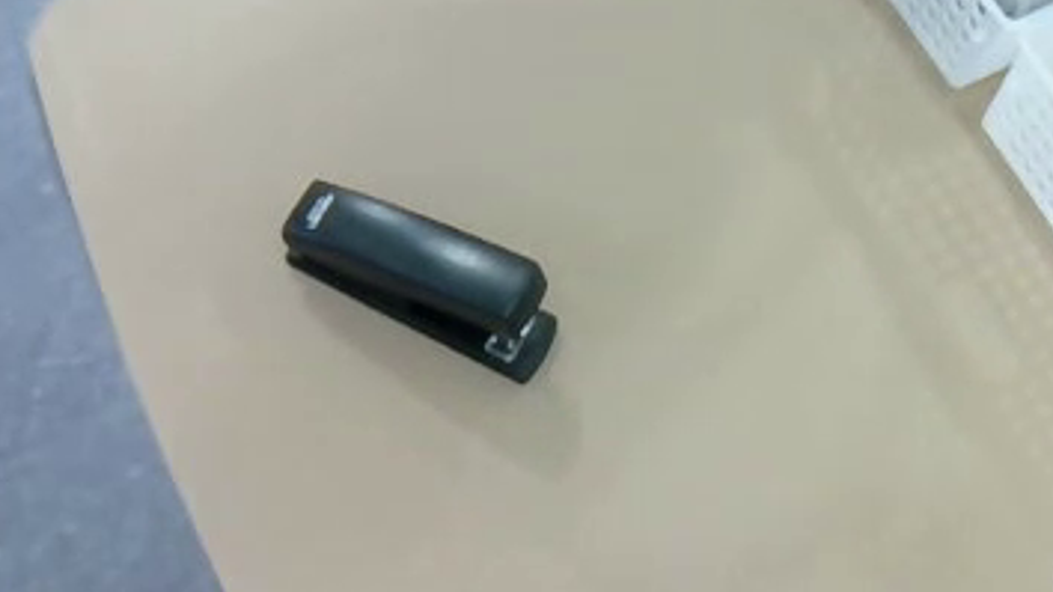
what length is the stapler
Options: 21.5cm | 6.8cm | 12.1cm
12.1cm
